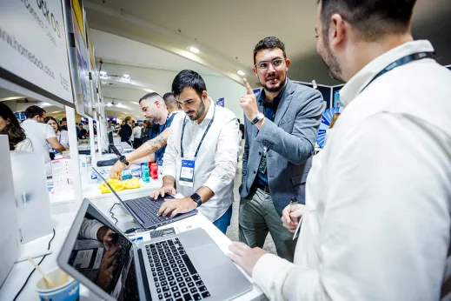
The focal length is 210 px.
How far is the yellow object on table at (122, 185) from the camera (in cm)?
144.0
